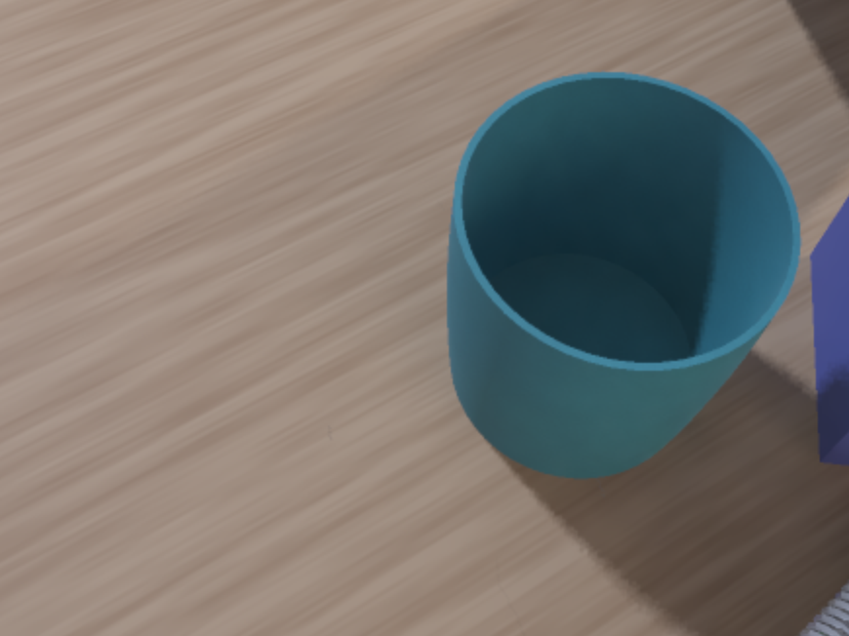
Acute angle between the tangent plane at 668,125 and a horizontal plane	89°
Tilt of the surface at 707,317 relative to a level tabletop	84°
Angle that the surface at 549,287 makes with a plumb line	90°
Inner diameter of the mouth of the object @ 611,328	6.8 centimetres
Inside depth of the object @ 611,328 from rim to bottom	6.7 centimetres
